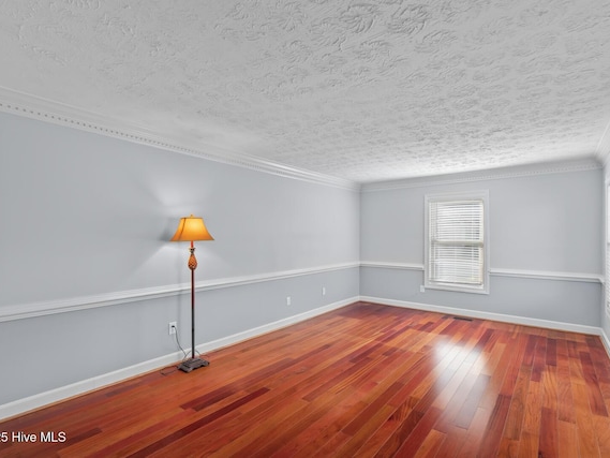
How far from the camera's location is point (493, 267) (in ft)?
17.0

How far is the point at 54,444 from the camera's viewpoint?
87.6 inches

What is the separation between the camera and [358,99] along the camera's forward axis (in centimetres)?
256

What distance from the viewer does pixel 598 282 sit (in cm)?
439

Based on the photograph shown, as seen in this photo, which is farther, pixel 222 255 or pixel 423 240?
pixel 423 240

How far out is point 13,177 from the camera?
256cm

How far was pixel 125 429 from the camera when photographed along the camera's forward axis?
2.39 metres

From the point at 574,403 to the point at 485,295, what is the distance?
8.87 feet

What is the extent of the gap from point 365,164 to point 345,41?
3.13 meters

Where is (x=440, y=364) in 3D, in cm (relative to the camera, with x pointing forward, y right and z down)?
(349, 142, 142)

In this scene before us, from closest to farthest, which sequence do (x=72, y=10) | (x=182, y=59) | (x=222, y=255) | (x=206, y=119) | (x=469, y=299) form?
1. (x=72, y=10)
2. (x=182, y=59)
3. (x=206, y=119)
4. (x=222, y=255)
5. (x=469, y=299)

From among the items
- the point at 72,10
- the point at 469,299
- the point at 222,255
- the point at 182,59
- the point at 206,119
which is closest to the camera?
the point at 72,10

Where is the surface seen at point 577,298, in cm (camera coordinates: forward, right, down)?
(455, 375, 96)

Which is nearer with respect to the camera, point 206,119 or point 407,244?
point 206,119

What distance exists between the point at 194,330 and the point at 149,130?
2.10 meters

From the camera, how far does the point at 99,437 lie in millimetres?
2305

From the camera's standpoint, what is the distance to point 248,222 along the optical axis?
14.5 ft

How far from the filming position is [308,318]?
5332 mm

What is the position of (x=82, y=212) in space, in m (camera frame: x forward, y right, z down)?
(2.90, -1.90, -0.14)

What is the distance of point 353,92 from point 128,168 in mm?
2215

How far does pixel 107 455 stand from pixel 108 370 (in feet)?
3.61

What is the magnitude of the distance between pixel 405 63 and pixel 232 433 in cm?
269

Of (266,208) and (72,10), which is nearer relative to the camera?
(72,10)
